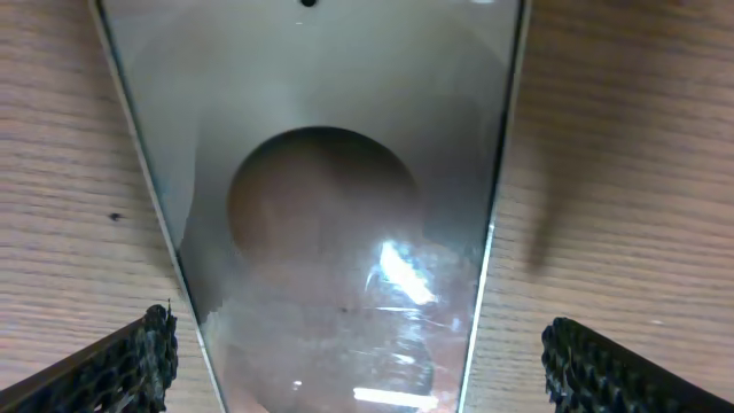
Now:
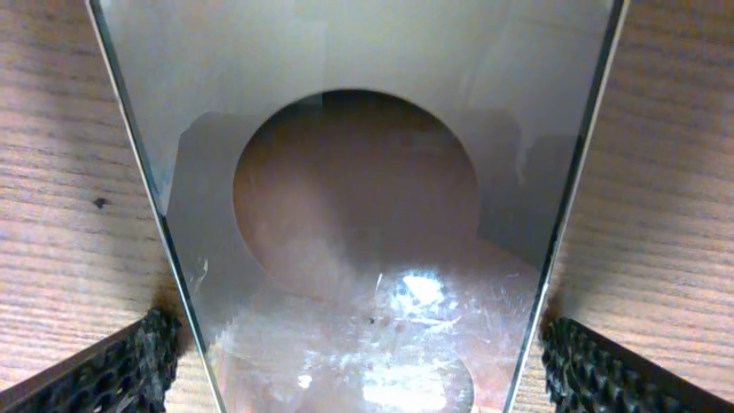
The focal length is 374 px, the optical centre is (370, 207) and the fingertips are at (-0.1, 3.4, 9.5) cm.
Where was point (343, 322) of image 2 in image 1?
[320, 313]
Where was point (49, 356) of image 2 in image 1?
[66, 350]
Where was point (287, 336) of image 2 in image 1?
[274, 326]
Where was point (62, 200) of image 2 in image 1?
[83, 215]
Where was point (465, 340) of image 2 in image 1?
[422, 324]
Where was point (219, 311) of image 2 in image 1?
[217, 305]
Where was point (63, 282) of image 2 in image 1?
[82, 285]
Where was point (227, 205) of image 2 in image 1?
[222, 218]
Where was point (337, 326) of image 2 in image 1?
[316, 316]
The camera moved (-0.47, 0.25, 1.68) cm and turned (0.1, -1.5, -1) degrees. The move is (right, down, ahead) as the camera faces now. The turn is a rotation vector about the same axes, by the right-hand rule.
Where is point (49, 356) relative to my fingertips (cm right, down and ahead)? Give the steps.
In image 1: (66, 350)
Lens distortion: small
Without the rotation = (66, 350) rotated by (-0.1, 1.5, 1) degrees = (79, 343)
Parallax in x = 79 - 49 = 30 px
Pixels from centre = 79 - 370 = -291 px
Depth = (focal length × move right - pixels from centre × move ahead) / parallax = (374 × (-0.47) - (-291) × 1.68) / 30 = (-175.78 - (-488.88)) / 30 = 313.1 / 30 = 10.4 cm
Right of the camera = (x - centre x) × depth / focal length = (49 - 370) × 10.4 / 374 = -8.9 cm
Down from the camera = (y - centre y) × depth / focal length = (356 - 207) × 10.4 / 374 = 4.1 cm
Offset = (right, down, depth) - fingertips = (-8.9, 4.1, 10.4) - (-0.1, 3.4, 9.5) = (-8.8, 0.7, 0.9) cm
If I closed now, would that point be between the fingertips? no
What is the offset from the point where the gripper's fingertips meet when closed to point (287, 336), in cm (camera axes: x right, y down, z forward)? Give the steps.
In image 1: (274, 326)
Lens distortion: small
Without the rotation = (274, 326) rotated by (-0.1, 1.5, 1) degrees = (282, 324)
Parallax in y = 324 - 336 = -12 px
Pixels from centre = 324 - 207 = 117 px
Depth = (focal length × move down - pixels from centre × move ahead) / parallax = (374 × 0.25 - 117 × 1.68) / (-12) = (93.5 - 196.56) / (-12) = -103.06 / (-12) = 8.6 cm
Right of the camera = (x - centre x) × depth / focal length = (287 - 370) × 8.6 / 374 = -1.9 cm
Down from the camera = (y - centre y) × depth / focal length = (336 - 207) × 8.6 / 374 = 3.0 cm
Offset = (right, down, depth) - fingertips = (-1.9, 3.0, 8.6) - (-0.1, 3.4, 9.5) = (-1.8, -0.4, -0.9) cm
If I closed now, would that point be between the fingertips? yes
